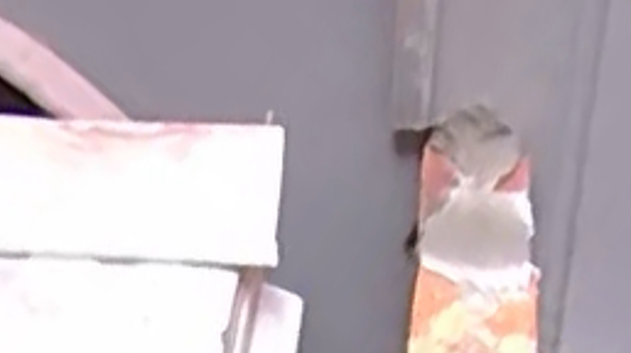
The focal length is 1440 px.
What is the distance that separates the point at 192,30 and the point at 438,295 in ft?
1.635

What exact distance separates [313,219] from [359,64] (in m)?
0.224

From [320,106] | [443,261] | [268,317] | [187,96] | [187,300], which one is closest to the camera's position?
[187,300]

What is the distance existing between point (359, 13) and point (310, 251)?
32.3 cm

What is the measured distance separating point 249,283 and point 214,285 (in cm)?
3.8

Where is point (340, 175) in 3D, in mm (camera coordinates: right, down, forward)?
(24, -1, 1438)

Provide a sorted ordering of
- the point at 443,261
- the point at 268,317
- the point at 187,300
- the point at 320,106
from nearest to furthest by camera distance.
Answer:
the point at 187,300
the point at 268,317
the point at 443,261
the point at 320,106

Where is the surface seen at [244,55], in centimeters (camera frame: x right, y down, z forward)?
(-7.4, -12.7, 150.3)

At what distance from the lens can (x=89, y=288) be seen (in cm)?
103.2

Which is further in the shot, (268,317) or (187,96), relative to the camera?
(187,96)

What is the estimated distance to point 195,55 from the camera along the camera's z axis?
158.6 centimetres

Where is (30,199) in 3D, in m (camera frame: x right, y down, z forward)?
(-0.215, 0.018, 1.079)

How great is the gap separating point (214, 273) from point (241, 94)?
0.543 m

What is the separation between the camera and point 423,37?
1247mm

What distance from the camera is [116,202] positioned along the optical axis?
106.8 centimetres

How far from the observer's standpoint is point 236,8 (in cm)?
147.9

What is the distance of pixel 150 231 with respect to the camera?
3.450 feet

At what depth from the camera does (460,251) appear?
4.103 ft

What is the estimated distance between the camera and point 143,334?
0.997 meters

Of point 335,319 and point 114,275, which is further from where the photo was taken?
point 335,319

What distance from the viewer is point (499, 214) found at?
1.240 meters

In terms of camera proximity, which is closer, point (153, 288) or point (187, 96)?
point (153, 288)

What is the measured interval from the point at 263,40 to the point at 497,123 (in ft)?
0.904
